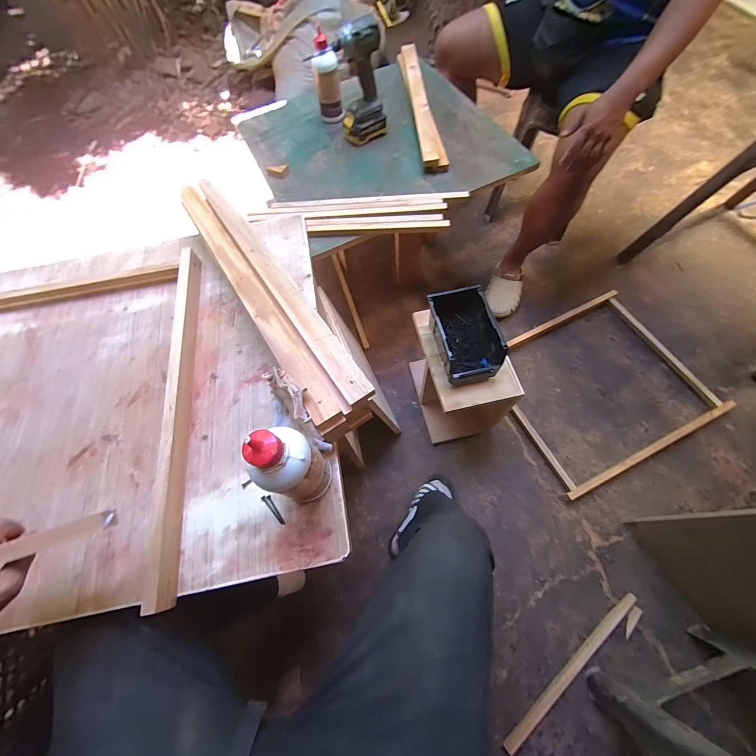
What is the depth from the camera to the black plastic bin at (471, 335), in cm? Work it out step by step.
Edge pixels: (455, 289), (484, 380)
Actual size across the view ≈ 22.5 cm
Size in pixels = √((484 − 455)² + (380 − 289)²) = 96 px
Focal length ≈ 330 px
Distance from the camera = focal length × actual size ÷ size in pixels = 330 × 22.5 ÷ 96 = 77.3 cm
